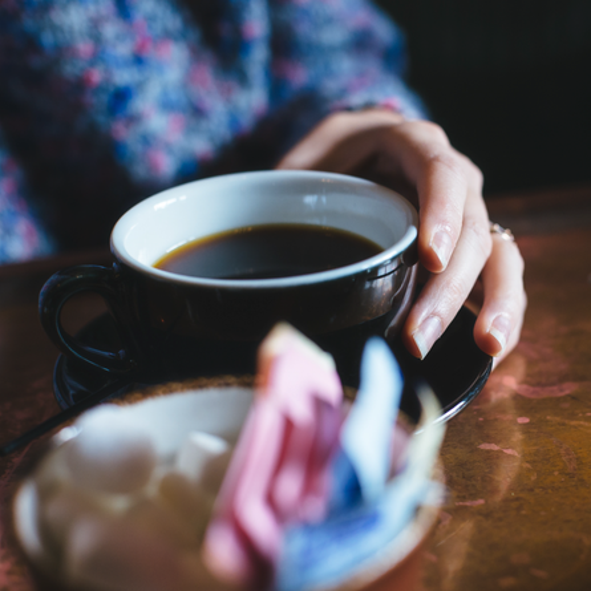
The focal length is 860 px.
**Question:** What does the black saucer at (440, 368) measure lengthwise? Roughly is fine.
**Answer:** about 6 inches

